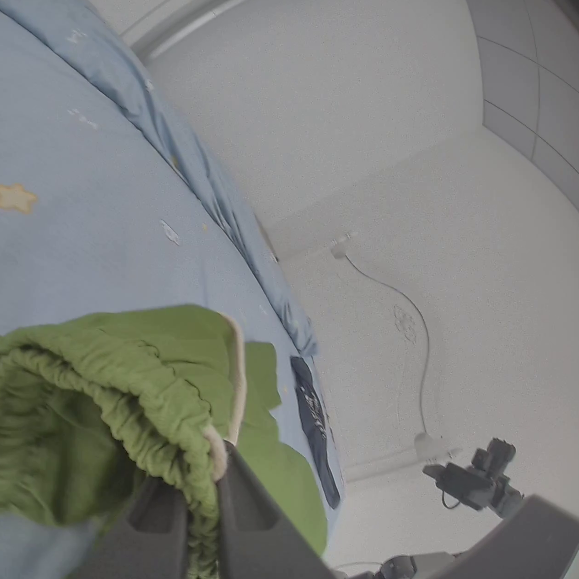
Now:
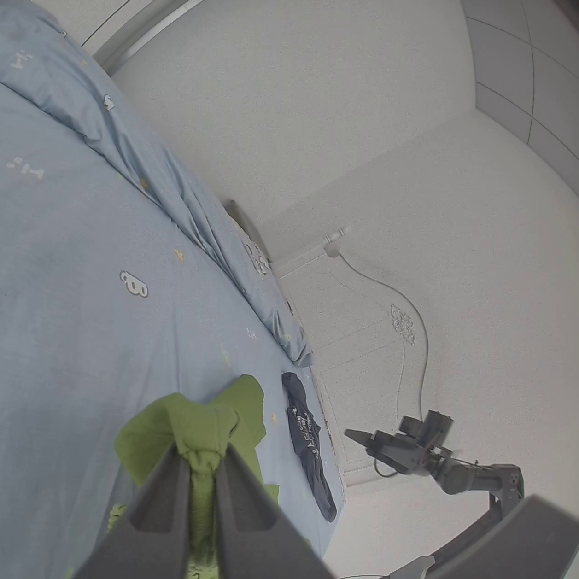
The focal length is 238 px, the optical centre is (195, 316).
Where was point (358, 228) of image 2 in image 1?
[364, 233]
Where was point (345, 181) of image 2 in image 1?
[353, 189]
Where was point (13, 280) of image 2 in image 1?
[75, 190]
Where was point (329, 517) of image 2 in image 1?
[333, 504]
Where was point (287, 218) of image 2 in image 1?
[296, 221]
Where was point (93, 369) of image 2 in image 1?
[138, 280]
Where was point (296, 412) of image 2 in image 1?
[304, 391]
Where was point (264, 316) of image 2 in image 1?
[274, 300]
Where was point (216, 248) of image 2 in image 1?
[234, 228]
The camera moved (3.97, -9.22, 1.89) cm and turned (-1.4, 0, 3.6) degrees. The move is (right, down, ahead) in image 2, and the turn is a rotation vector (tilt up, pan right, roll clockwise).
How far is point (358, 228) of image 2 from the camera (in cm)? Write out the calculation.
Match in image 1: (364, 233)
Lens distortion: too large to triangulate
Estimated depth ≈ 131.8 cm
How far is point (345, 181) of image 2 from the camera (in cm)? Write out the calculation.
Match in image 1: (353, 189)
Lens distortion: too large to triangulate
Estimated depth ≈ 150.2 cm
